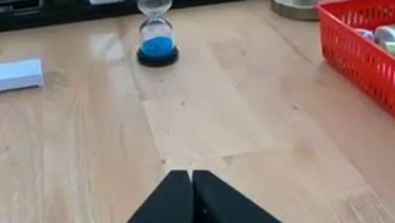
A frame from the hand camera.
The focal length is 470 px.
If I'm looking through this camera, how far away is the white block at (x=10, y=75)? Reply in plain English. Looks like 17.8 inches.
What's nearer the camera in this picture, point (x=314, y=98) or point (x=223, y=159)? Reply in plain English. Point (x=223, y=159) is nearer.
Looking at this photo, is point (x=68, y=98) or point (x=198, y=171) farther from where the picture was taken? Reply in plain English. Point (x=68, y=98) is further away.
Length of the straight line joining point (x=152, y=59) and point (x=141, y=134)? Reply in plain English. Looks like 4.8 inches.
How far off is point (x=307, y=193) from the white block at (x=10, y=75)? Reply in plain English. It comes to 11.9 inches.
Quick sanity check: point (x=141, y=134) more than 30 inches out from the camera? Yes or no? no
